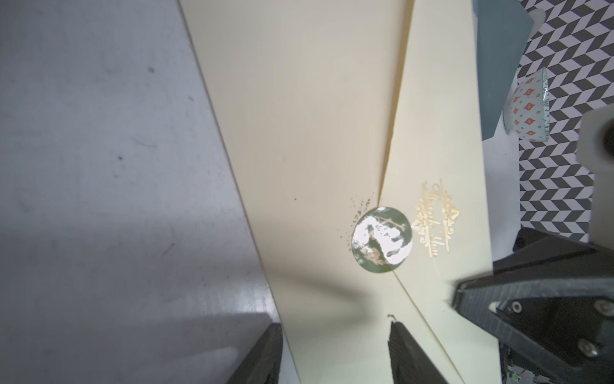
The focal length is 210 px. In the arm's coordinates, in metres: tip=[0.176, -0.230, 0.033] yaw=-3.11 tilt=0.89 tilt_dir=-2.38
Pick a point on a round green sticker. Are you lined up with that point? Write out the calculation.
Round green sticker: at (382, 231)
Spot straight below the gripper: (320, 325)
Offset right in the image ≈ 0.024 m
Offset up in the image ≈ 0.040 m
Image right, in the arm's axes = (cos(yaw), sin(yaw)) = (cos(-3.11), sin(-3.11)) = (-1.000, -0.032)
Image up, in the arm's axes = (-sin(yaw), cos(yaw)) = (0.032, -1.000)
Move = offset right * image right + offset up * image up = 0.024 * (-1.000, -0.032) + 0.040 * (0.032, -1.000) = (-0.023, -0.041) m
Goal = tip + move = (0.176, -0.230) + (-0.023, -0.041) = (0.153, -0.271) m
Length of the move = sqrt((-0.023)^2 + (-0.041)^2) = 0.047 m
Lined up (within 0.02 m)? 0.047 >= 0.02, so no
